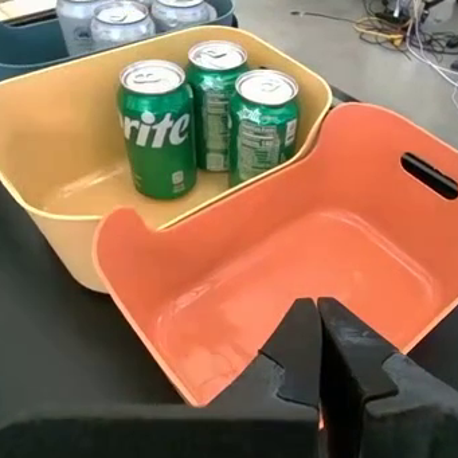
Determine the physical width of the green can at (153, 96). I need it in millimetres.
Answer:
About 60 millimetres.
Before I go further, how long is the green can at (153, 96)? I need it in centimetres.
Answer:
About 13 centimetres.
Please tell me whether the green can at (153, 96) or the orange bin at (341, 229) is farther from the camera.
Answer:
The orange bin.
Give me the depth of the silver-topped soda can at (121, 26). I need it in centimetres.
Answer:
About 43 centimetres.
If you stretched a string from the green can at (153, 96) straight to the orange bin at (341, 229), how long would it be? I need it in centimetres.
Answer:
About 21 centimetres.
